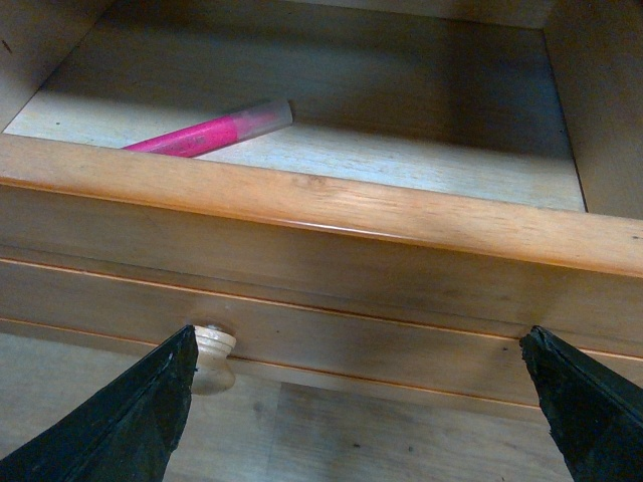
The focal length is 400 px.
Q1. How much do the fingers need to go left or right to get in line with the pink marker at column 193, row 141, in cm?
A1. left 7.6 cm

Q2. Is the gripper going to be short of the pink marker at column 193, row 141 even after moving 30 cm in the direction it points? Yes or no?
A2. no

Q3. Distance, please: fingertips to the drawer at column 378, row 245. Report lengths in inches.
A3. 1.4 in

